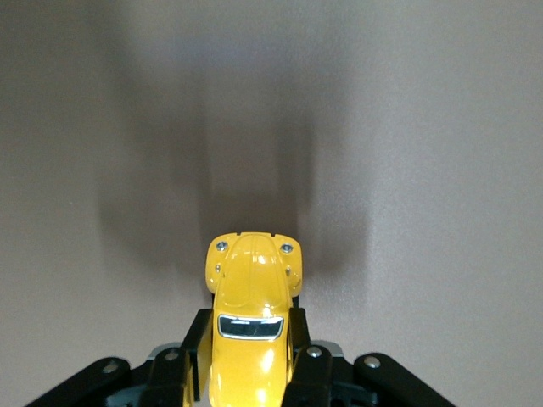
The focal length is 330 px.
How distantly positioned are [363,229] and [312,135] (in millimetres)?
54

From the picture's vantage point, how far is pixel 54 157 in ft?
0.560

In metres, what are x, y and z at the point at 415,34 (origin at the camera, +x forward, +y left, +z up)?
(0.151, -0.066, 0.079)

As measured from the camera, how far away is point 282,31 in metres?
0.153

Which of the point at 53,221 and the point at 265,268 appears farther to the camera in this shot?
the point at 53,221

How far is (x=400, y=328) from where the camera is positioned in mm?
175

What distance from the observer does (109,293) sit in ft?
0.598

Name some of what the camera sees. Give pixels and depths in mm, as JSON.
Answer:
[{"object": "car", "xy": [252, 315], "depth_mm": 137}]

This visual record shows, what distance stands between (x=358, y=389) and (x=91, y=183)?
0.157m

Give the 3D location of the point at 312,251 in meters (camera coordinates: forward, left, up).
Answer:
(0.171, -0.020, -0.024)

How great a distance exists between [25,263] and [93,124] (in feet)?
0.293

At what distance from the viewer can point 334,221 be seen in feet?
0.550

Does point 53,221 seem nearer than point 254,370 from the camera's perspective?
No

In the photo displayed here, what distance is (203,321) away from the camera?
143 mm

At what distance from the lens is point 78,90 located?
0.539ft

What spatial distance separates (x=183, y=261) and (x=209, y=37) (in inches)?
4.47

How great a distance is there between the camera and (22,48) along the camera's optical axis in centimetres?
16.3
